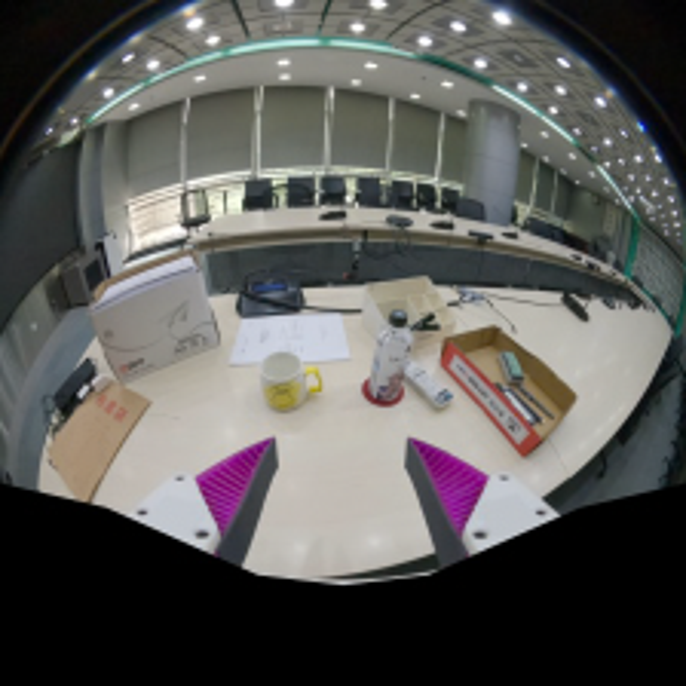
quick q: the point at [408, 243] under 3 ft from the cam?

no

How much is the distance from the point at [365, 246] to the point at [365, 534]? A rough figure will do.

7 ft

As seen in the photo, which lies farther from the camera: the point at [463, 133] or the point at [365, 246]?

the point at [463, 133]

